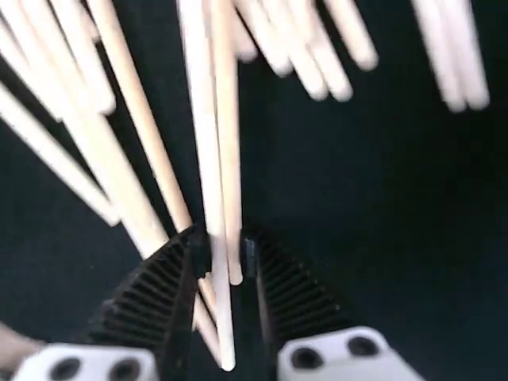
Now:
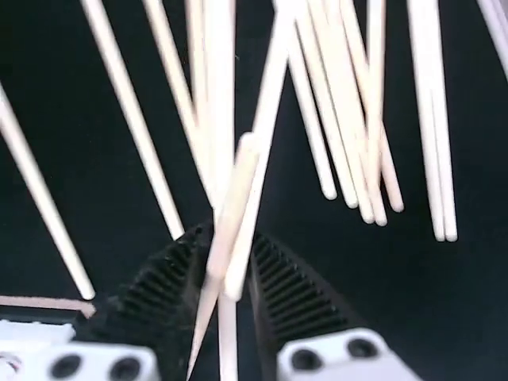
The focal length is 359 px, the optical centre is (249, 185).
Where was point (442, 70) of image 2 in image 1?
out of view
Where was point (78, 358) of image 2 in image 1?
on the gripper
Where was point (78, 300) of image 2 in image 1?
out of view
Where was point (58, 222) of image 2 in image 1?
out of view
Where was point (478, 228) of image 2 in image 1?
out of view
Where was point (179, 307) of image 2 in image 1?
on the gripper
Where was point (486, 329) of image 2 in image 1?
out of view
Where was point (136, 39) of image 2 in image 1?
out of view
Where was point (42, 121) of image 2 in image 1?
out of view
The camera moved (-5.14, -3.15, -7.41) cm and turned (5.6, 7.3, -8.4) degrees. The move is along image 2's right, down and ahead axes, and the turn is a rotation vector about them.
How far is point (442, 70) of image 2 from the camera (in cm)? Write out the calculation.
Same point in image 1: out of view, so can't triangulate
Depth by eye ≈ 16.1 cm
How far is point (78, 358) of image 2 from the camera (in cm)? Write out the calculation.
Same point in image 1: it moves with the camera, so can't triangulate
Depth by eye ≈ 7.5 cm
